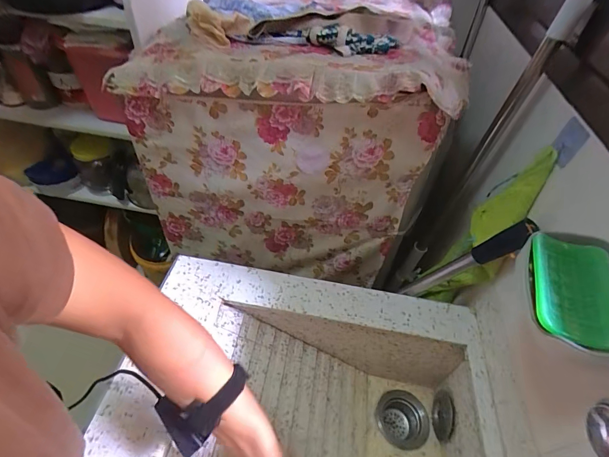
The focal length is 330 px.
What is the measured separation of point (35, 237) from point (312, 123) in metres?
0.411

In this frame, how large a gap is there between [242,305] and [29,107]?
860 mm

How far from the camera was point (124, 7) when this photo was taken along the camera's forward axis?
2.202 ft

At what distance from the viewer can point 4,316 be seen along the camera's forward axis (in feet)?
0.743

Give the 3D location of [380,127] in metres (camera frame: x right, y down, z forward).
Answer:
(0.122, -0.162, 0.536)

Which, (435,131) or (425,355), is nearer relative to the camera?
(435,131)

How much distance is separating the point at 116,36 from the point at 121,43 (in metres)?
0.015

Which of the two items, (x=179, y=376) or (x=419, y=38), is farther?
(x=419, y=38)

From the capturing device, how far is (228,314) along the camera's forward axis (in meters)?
0.613

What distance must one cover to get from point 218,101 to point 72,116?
0.628 m

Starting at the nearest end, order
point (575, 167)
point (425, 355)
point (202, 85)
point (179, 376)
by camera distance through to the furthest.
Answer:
point (179, 376)
point (575, 167)
point (202, 85)
point (425, 355)

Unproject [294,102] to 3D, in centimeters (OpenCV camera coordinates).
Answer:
(-1.6, -19.7, 52.4)

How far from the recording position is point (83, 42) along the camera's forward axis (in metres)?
0.727

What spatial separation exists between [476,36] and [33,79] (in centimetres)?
113.1

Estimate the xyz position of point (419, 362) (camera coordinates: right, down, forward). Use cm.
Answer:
(22.6, 26.4, 66.0)

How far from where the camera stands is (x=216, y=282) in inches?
24.18

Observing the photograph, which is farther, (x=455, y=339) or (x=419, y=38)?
(x=419, y=38)

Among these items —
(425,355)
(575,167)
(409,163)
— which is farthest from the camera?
(425,355)

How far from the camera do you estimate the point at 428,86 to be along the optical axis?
0.473 m

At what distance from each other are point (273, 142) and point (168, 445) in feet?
1.575

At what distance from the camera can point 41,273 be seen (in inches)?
9.47

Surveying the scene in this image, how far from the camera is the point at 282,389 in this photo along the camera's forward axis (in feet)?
1.959

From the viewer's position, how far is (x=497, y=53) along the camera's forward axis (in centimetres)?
70.4
